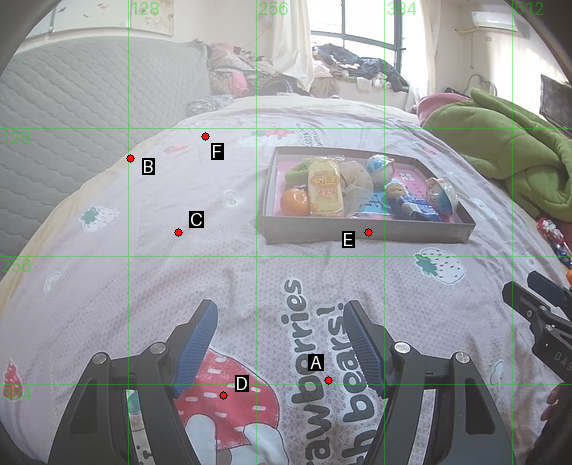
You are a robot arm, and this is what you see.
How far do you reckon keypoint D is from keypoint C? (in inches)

7.6

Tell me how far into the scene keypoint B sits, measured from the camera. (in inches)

19.5

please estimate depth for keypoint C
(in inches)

9.7

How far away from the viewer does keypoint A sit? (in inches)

5.1

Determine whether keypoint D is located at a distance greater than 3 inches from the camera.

yes

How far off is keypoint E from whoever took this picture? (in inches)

9.4

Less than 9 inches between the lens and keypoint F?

no

